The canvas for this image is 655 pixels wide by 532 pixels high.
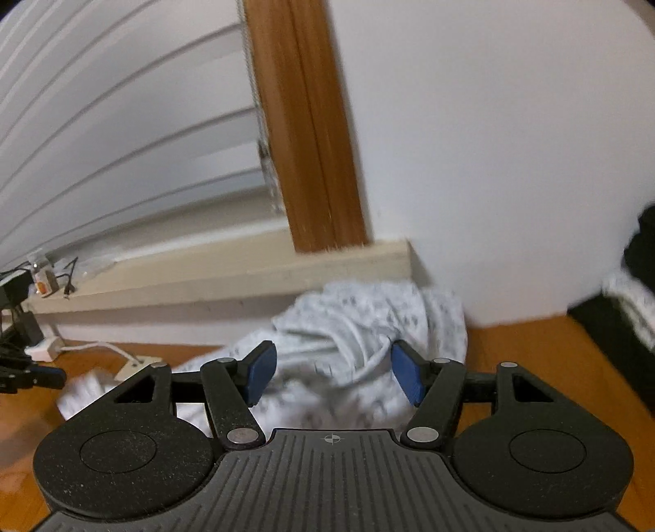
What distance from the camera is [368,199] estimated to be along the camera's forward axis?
10.70 inches

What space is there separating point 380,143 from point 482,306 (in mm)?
198

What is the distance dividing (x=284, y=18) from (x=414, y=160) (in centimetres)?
17.7

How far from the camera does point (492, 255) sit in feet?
0.909

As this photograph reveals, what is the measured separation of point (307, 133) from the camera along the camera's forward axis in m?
0.242

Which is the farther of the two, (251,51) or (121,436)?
(251,51)

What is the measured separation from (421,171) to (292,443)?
253mm

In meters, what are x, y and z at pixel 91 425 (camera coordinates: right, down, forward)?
(-0.055, 0.034, 0.048)

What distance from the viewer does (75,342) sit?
401 millimetres

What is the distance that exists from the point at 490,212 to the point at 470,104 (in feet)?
0.340

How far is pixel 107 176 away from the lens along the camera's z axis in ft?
1.207

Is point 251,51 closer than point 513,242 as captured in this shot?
Yes

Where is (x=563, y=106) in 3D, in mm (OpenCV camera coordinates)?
(227, -167, 199)

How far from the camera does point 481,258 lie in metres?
0.280

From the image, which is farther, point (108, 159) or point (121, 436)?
point (108, 159)

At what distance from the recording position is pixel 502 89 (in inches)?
8.19

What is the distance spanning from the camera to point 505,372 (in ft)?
0.263
